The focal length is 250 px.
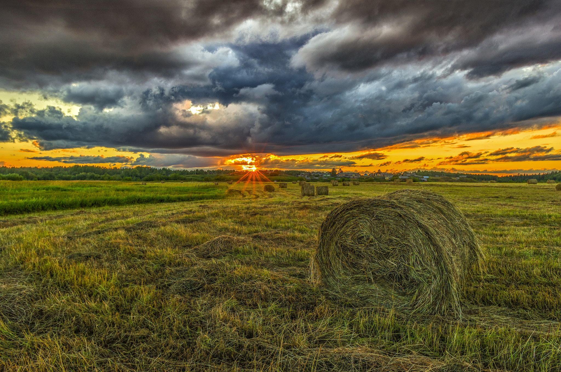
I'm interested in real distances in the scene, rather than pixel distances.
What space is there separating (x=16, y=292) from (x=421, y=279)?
7290 mm

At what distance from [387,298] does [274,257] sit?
2986 mm

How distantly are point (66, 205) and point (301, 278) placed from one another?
67.8 feet

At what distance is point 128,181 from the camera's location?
78812mm

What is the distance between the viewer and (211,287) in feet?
15.6

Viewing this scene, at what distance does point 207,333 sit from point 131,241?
622 centimetres

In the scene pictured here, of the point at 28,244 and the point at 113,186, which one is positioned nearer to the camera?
the point at 28,244

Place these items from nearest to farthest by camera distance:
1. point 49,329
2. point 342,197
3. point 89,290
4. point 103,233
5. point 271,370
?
point 271,370 → point 49,329 → point 89,290 → point 103,233 → point 342,197

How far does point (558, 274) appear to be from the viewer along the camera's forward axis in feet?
17.1

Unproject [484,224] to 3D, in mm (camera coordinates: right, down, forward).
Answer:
(8725, 1656, 10641)

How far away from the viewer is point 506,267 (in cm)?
554

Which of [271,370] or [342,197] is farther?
[342,197]

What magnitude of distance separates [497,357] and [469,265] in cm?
290

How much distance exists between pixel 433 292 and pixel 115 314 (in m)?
5.19

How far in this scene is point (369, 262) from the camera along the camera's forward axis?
5.15 m

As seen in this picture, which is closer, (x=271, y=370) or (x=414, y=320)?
(x=271, y=370)

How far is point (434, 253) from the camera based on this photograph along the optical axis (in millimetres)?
4531

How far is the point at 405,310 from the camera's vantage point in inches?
167

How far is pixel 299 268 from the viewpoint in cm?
586

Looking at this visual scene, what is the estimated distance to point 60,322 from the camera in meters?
3.60

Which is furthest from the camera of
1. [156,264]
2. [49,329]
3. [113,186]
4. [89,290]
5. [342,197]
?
[113,186]

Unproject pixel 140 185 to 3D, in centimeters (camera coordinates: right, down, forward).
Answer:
(-2650, -8, 4728)

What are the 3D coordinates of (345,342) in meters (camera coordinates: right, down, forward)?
(0.83, 2.01, 3.21)
